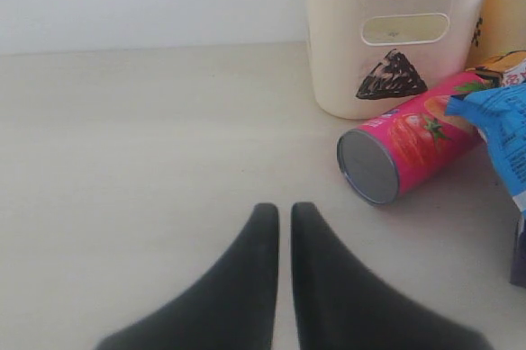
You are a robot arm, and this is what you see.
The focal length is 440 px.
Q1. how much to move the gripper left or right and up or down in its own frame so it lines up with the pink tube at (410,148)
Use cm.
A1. The gripper should go 9.5 cm to the right and 6.1 cm down.

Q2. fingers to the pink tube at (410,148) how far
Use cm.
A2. I'd put it at 24.8 cm.

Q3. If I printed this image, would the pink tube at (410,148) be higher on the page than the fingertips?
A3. Yes.

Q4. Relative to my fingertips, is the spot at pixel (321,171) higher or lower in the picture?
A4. In the picture, the spot at pixel (321,171) appears higher than the fingertips.

